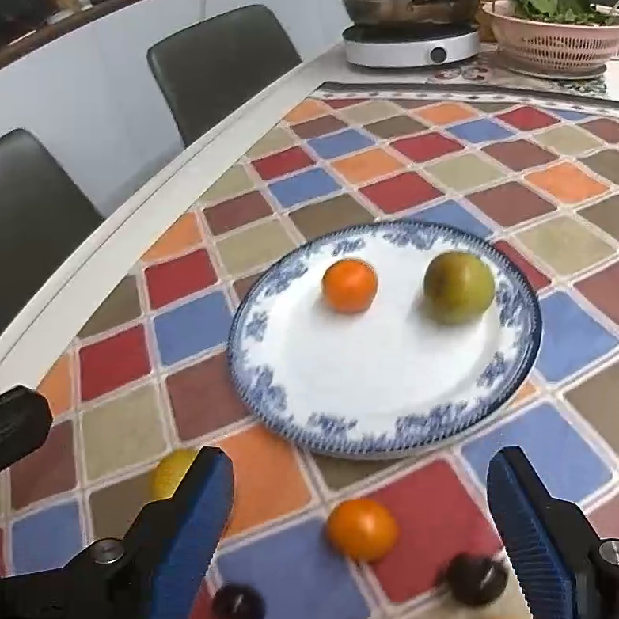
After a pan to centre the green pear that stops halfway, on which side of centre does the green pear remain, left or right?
right
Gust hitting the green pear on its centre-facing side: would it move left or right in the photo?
right
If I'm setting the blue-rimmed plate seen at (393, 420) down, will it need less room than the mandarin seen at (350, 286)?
no
